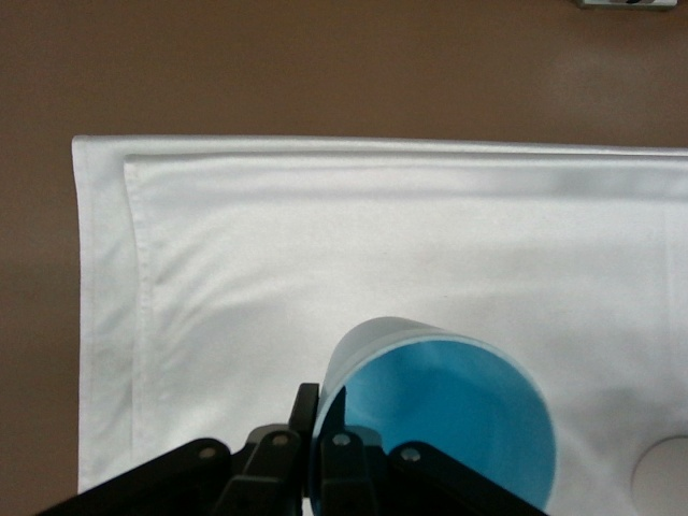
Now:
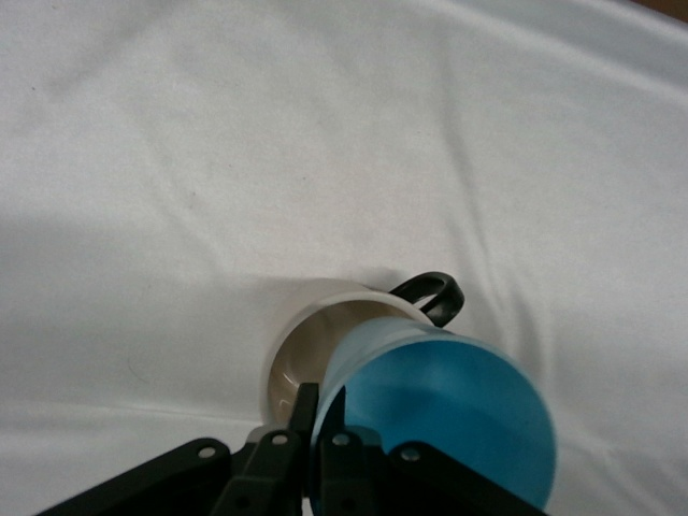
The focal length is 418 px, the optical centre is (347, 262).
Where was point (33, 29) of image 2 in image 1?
[437, 316]
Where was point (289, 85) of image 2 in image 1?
[607, 302]
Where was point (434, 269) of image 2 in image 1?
out of view
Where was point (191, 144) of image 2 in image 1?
[549, 364]
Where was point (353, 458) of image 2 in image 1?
on the gripper
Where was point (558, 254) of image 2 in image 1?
out of view
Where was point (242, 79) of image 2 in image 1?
[574, 307]
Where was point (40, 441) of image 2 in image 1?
out of view
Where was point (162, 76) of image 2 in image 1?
[521, 322]
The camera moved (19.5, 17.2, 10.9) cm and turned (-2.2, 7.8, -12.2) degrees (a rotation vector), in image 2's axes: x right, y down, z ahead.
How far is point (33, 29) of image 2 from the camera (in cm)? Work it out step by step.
Same point in image 1: (437, 316)
Lens distortion: small
Without the rotation = (437, 316) rotated by (2.2, -7.8, 12.2) degrees = (368, 310)
Disparity in x = 368 - 33 = 335 px
Pixels from centre = 368 - 347 = 21 px
Depth = (focal length * move right - pixels from centre * move ahead) / disparity = (418 * 19.5 - 21 * 10.9) / 335 = (8151 - 228.9) / 335 = 7922.1 / 335 = 23.6 cm
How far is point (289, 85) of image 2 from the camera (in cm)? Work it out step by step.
Same point in image 1: (607, 302)
Lens distortion: small
Without the rotation = (607, 302) rotated by (2.2, -7.8, 12.2) degrees = (522, 328)
Disparity in y = 328 - 85 = 243 px
Pixels from centre = 328 - 262 = 66 px
Depth = (focal length * move down - pixels from centre * move ahead) / disparity = (418 * 17.2 - 66 * 10.9) / 243 = (7189.6 - 719.4) / 243 = 6470.2 / 243 = 26.6 cm
